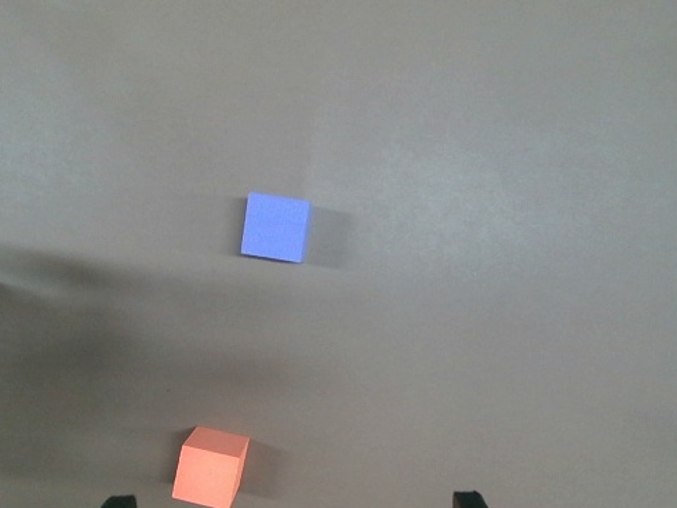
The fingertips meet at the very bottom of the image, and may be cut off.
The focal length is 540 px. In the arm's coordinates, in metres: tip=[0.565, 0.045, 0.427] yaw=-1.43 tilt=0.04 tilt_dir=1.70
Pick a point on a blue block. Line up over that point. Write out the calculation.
Blue block: pixel (277, 220)
Going straight down, the gripper lands at: (333, 317)
Error right in the image ≈ -0.051 m
Error up in the image ≈ 0.104 m
Image right, in the arm's axes = (cos(yaw), sin(yaw)) = (cos(-1.43), sin(-1.43)) = (0.140, -0.990)
Image up, in the arm's axes = (-sin(yaw), cos(yaw)) = (0.990, 0.140)
Move = error right × image right + error up × image up = -0.051 × (0.140, -0.990) + 0.104 × (0.990, 0.140) = (0.096, 0.065) m
Target = tip + move = (0.565, 0.045) + (0.096, 0.065) = (0.661, 0.110) m
Distance to move = √(0.096² + 0.065²) = 0.116 m
Lined up before moving (within 0.02 m)? 0.116 ≥ 0.02, so no
